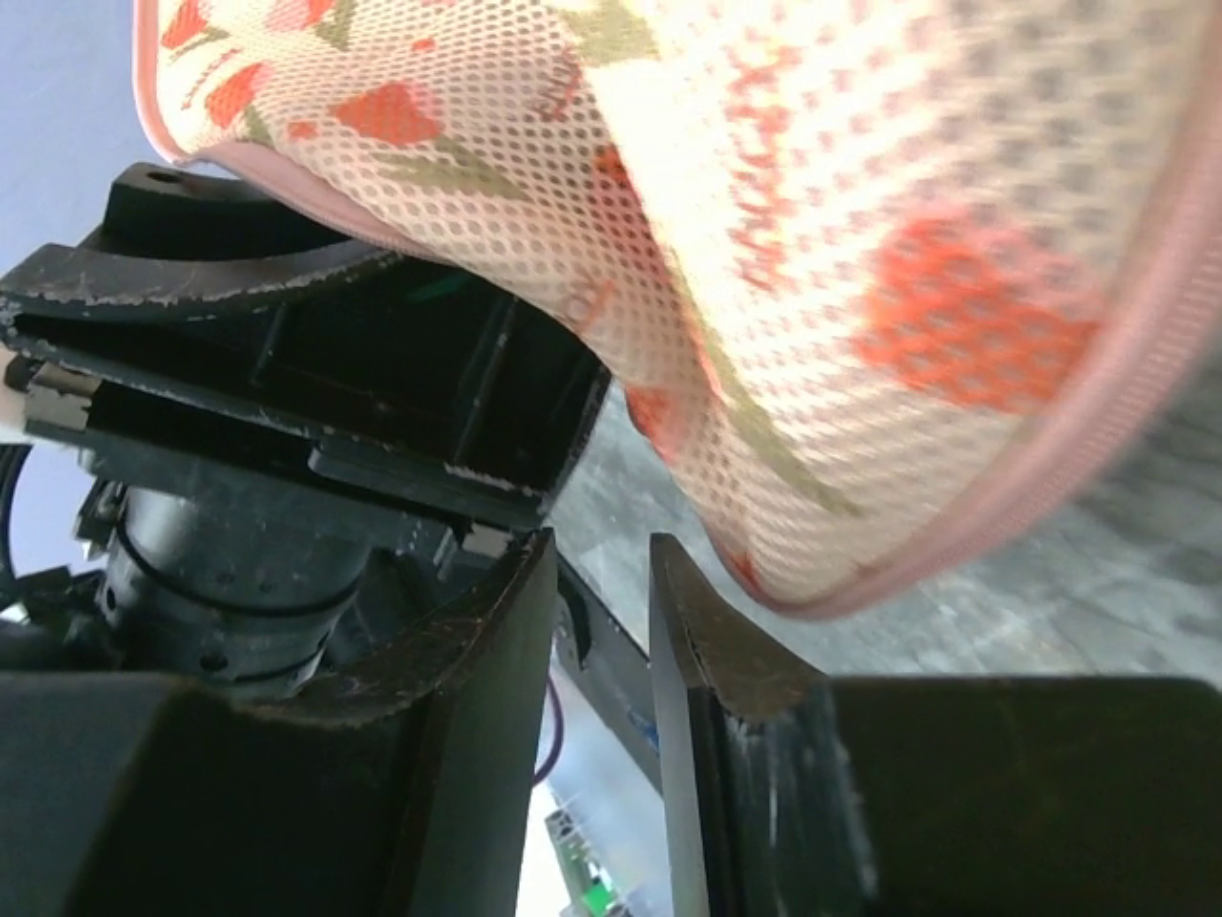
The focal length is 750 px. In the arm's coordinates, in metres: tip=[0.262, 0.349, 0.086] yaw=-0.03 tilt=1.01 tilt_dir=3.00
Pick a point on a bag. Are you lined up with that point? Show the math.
Bag: pixel (884, 256)
Spot straight below the gripper: (861, 420)
Gap right in the image ≈ 0.044 m
Gap up in the image ≈ 0.083 m
Image right, in the arm's axes = (cos(yaw), sin(yaw)) = (cos(-0.03), sin(-0.03)) = (1.000, -0.030)
Image up, in the arm's axes = (-sin(yaw), cos(yaw)) = (0.030, 1.000)
Move = gap right * image right + gap up * image up = 0.044 * (1.000, -0.030) + 0.083 * (0.030, 1.000) = (0.046, 0.082) m
New position = tip + move = (0.262, 0.349) + (0.046, 0.082) = (0.308, 0.431) m
Length of the move = sqrt(0.046^2 + 0.082^2) = 0.094 m
Lined up (within 0.02 m)? 0.094 >= 0.02, so no
